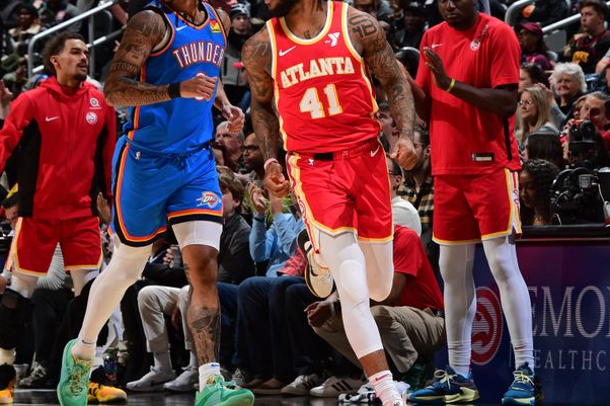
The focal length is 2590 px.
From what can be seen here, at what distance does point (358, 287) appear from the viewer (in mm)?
11554

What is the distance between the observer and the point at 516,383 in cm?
1480

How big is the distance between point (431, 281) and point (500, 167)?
1.70 metres

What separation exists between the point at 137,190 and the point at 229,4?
585 inches

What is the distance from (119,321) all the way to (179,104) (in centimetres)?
639

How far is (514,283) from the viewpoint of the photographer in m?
14.9

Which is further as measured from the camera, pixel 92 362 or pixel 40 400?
pixel 40 400

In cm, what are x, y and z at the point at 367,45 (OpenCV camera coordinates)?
(30, -76, 1249)

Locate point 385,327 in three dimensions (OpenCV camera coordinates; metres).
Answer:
(0.49, 0.76, 15.74)

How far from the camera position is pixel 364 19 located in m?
12.5

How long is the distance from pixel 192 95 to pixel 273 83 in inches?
20.9

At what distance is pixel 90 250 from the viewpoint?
56.0ft

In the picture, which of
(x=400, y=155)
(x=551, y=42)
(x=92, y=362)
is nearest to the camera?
(x=400, y=155)

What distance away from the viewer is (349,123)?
40.3 ft

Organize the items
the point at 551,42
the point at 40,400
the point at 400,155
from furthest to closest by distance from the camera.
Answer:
the point at 551,42 > the point at 40,400 > the point at 400,155

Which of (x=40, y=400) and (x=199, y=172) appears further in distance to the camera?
(x=40, y=400)

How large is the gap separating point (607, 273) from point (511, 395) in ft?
3.80

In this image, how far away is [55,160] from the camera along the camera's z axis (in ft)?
56.1

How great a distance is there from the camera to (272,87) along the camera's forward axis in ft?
42.1

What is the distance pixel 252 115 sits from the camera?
1304 centimetres

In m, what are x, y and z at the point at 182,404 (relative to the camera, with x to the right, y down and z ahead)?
(-0.75, 1.24, 15.95)

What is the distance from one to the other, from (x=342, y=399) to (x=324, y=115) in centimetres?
384

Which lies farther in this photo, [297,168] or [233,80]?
[233,80]
